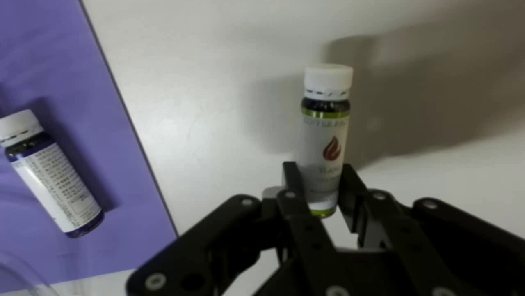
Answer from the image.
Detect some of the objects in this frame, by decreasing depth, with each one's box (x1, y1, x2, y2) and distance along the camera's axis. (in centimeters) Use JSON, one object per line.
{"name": "clear plastic object", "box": [0, 250, 60, 296], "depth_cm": 22.5}
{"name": "purple mat", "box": [0, 0, 175, 283], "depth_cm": 16.6}

